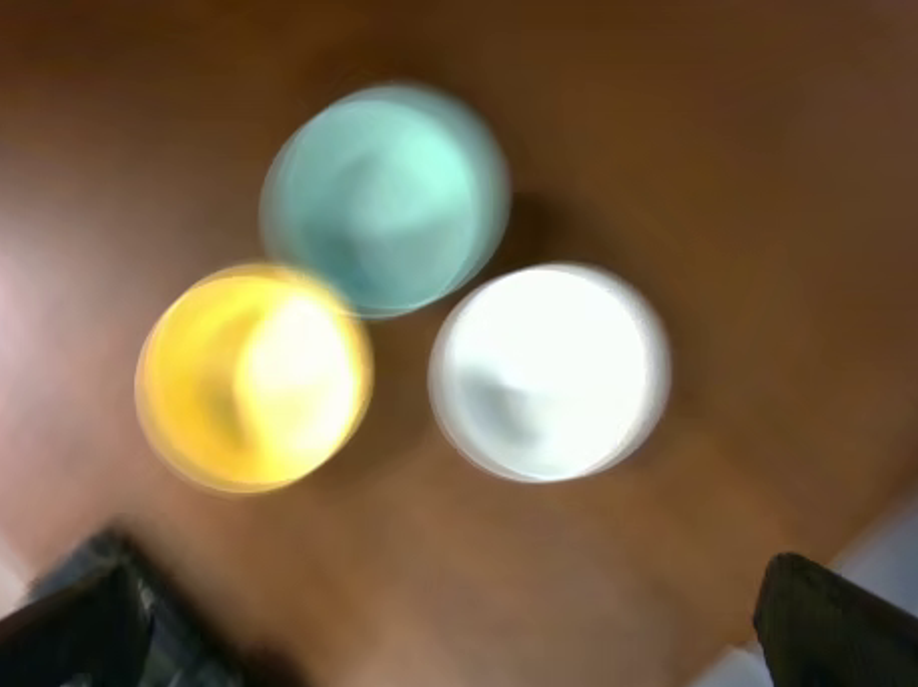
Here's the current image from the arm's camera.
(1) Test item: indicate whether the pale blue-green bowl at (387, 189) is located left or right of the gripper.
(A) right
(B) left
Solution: (B)
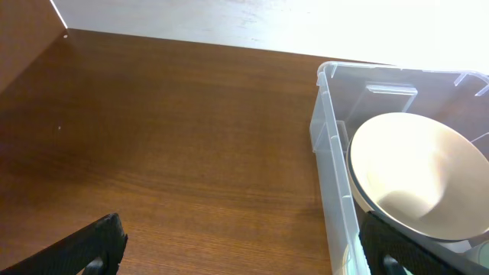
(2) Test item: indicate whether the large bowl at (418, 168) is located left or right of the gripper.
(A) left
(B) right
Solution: (B)
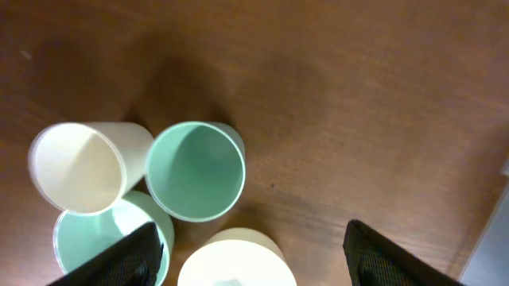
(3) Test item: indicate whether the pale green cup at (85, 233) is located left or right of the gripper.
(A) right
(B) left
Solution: (B)
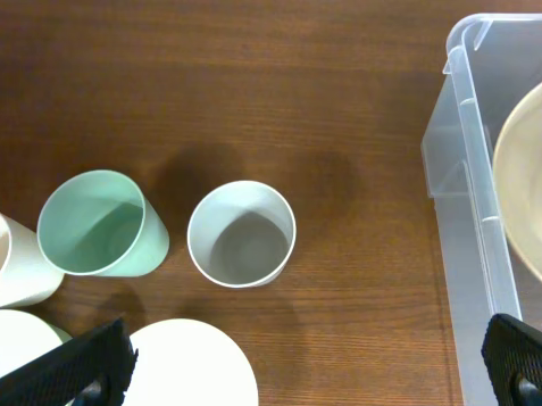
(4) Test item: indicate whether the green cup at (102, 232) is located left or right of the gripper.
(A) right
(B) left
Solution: (B)
